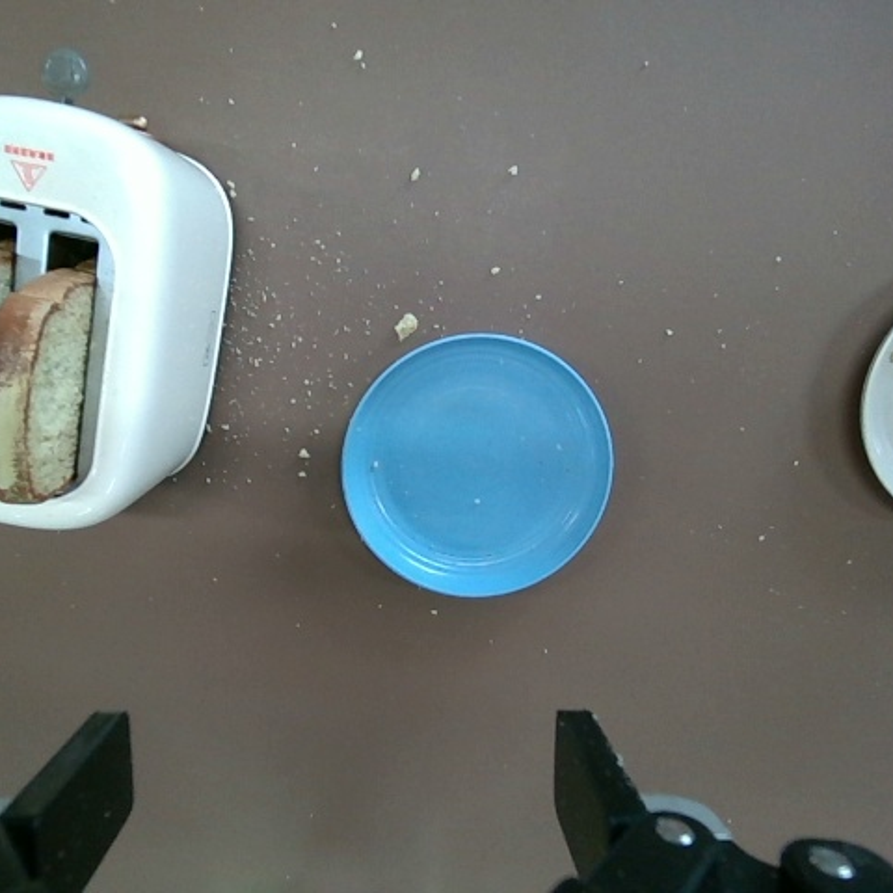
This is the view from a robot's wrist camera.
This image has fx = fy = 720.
Is there more horizontal room between the white toaster and the left edge of the photo than between it and the right edge?
No

To fix the centring error on the white toaster, should the camera be rotated left or right?
Left

